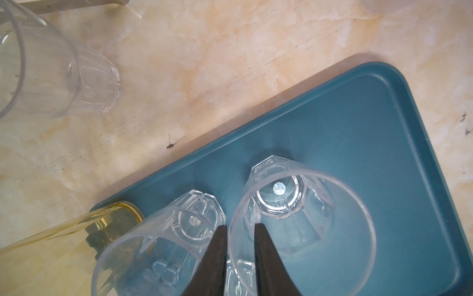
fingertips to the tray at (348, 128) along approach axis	4 inches
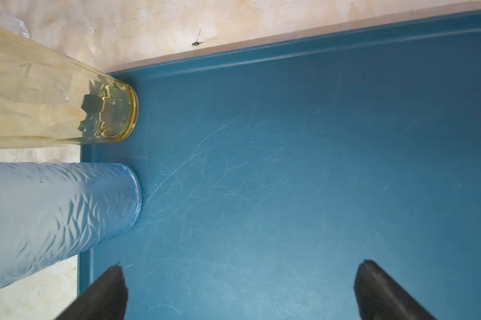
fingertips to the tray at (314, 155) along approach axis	5 inches
